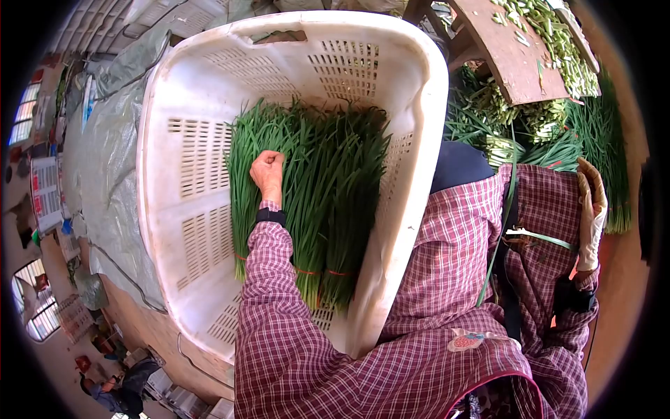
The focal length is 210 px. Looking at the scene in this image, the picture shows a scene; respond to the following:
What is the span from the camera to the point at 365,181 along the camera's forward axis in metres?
0.476

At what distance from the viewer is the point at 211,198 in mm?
508

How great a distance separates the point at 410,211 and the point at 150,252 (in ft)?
1.639

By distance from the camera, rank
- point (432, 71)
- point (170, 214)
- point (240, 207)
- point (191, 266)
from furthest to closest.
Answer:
point (240, 207)
point (191, 266)
point (170, 214)
point (432, 71)

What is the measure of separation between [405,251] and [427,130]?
0.457 ft

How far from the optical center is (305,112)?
21.08 inches

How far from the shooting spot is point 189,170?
0.404 m

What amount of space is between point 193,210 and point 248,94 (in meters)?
0.341

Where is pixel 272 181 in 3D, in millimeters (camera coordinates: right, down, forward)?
(-116, -63, 428)

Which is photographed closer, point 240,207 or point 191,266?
point 191,266

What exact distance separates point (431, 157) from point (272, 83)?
414 mm

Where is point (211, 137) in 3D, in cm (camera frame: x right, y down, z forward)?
(-28.9, -18.2, 44.5)

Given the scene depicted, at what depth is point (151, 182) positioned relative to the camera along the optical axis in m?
0.300

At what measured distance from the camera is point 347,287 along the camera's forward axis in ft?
1.828

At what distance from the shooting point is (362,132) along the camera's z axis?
496mm

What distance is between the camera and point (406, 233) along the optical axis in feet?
0.751

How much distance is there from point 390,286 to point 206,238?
1.583 ft

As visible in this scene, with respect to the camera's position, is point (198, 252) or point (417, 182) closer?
point (417, 182)

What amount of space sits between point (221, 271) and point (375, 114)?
63.5 centimetres

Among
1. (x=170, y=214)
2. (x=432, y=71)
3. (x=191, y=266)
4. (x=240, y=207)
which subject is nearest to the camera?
(x=432, y=71)

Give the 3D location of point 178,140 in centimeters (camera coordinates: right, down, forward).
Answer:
(-31.0, -14.7, 34.3)

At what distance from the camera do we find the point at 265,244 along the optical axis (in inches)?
14.56
